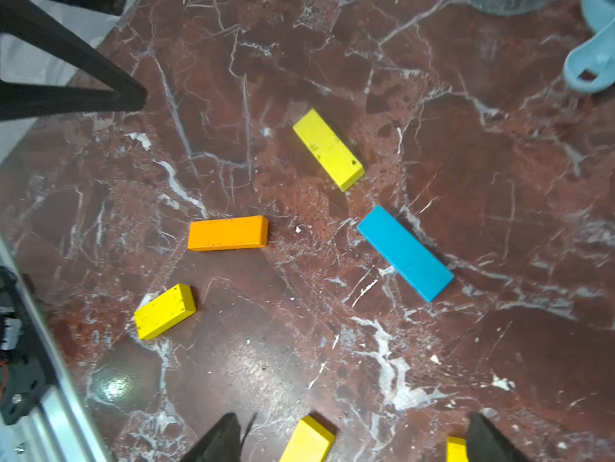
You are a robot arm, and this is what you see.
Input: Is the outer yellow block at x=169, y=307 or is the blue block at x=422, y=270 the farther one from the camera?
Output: It's the outer yellow block.
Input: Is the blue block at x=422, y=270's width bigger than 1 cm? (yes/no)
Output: Yes
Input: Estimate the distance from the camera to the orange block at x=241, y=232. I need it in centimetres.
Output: 29.8 cm, roughly.
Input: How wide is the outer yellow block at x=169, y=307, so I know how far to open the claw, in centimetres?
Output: Maybe 3.4 cm.
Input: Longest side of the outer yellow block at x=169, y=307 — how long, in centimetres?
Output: Roughly 6.5 cm.
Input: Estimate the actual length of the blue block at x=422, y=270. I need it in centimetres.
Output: 8.9 cm end to end.
